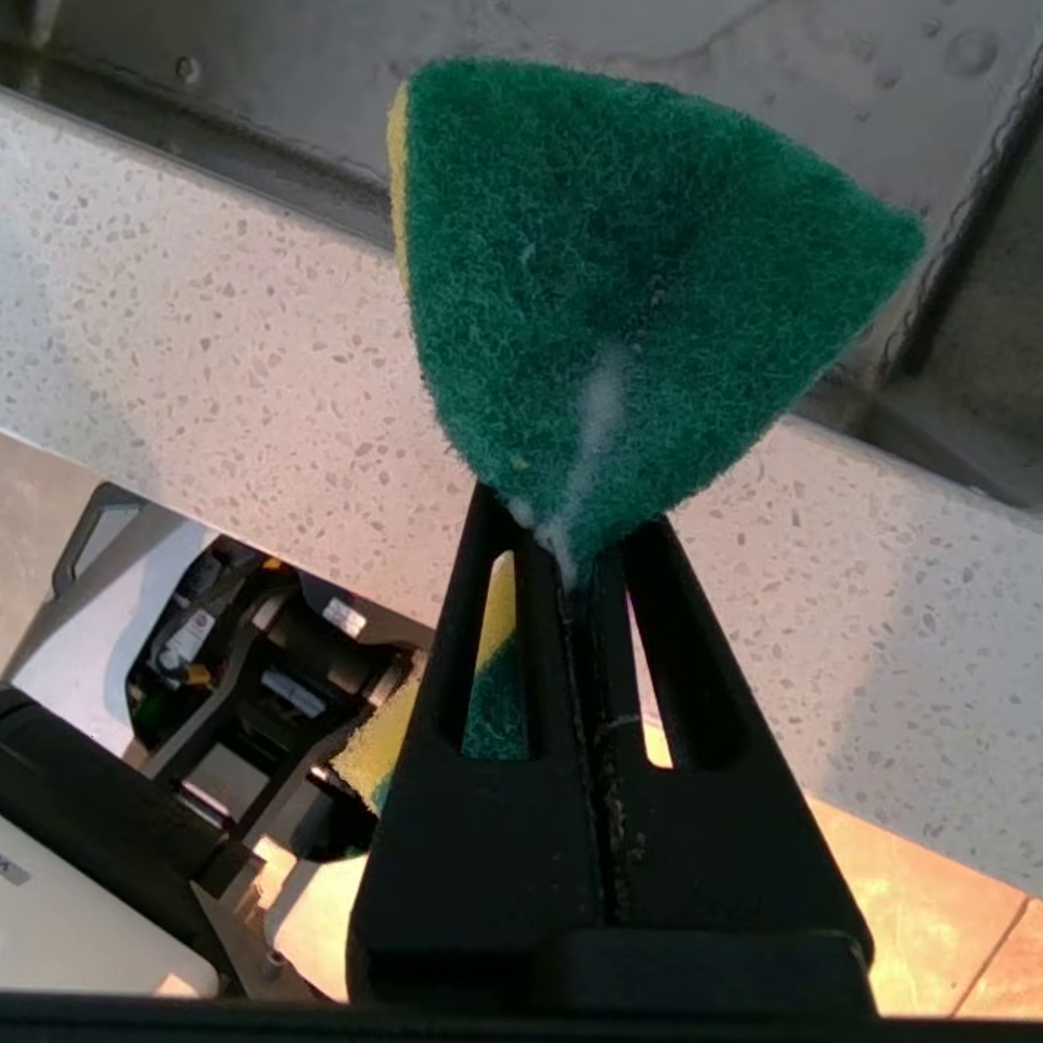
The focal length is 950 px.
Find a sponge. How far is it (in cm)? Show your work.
Location: (622, 285)
Edge pixels: (449, 59), (767, 430)
Size in pixels = sqrt((767 - 449)^2 + (430 - 59)^2) = 489 px
Real size: about 5.1 cm
Depth = focal length * real size / size in pixels = 950 * 5.1 / 489 = 9.9 cm
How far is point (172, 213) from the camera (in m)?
0.284
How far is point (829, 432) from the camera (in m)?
0.267
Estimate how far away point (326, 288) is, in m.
0.280
